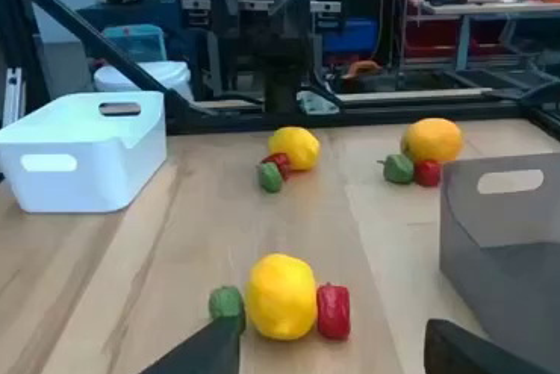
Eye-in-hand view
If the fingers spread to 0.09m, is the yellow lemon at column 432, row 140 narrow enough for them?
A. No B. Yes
B. Yes
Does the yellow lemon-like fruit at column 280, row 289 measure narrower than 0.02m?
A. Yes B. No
B. No
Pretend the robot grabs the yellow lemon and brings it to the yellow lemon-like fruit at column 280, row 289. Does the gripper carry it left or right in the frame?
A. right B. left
B. left
